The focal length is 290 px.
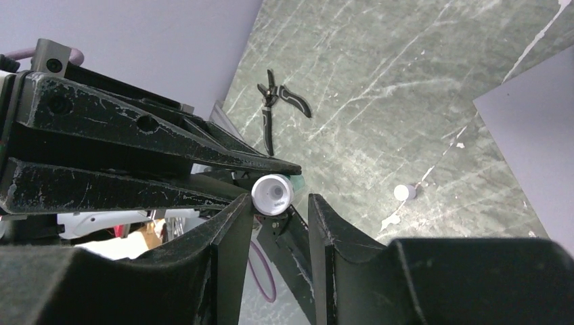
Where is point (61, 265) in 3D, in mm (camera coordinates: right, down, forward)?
(-26, 11, 32)

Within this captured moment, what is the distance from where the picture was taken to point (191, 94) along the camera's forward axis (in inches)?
28.28

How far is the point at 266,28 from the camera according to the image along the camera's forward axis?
0.622 metres

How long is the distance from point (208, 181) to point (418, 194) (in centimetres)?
29.8

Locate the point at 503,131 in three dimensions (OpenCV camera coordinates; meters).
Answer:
(0.223, -0.031, 0.308)

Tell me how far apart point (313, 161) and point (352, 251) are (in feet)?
1.440

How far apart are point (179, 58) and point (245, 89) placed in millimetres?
157

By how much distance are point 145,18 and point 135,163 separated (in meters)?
0.544

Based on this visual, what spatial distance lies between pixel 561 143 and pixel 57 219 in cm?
61.1

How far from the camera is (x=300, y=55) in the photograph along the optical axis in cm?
54.3

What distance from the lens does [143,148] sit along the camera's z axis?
0.144 m

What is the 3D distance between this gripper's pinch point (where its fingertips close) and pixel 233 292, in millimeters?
58

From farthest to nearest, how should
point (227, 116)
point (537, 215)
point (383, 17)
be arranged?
point (227, 116), point (383, 17), point (537, 215)

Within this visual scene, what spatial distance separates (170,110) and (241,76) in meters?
0.551

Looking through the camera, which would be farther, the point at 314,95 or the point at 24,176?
the point at 314,95

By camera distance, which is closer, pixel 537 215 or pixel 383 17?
pixel 537 215

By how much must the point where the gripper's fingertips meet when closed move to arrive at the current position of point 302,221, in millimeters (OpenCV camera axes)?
(24, 90, 378)

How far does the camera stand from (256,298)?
61.6 centimetres

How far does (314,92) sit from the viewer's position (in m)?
0.515

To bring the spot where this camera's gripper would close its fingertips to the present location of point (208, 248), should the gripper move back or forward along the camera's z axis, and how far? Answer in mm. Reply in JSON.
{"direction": "back", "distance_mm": 72}

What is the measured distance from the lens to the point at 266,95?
602 mm

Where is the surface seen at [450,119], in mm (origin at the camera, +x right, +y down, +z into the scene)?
(188, -50, 348)

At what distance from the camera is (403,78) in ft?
1.292

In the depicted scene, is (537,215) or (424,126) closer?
(537,215)

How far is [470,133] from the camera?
0.332 meters

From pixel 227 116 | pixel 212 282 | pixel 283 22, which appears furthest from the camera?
pixel 227 116

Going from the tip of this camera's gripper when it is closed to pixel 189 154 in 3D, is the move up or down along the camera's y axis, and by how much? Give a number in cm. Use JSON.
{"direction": "up", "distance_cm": 2.2}
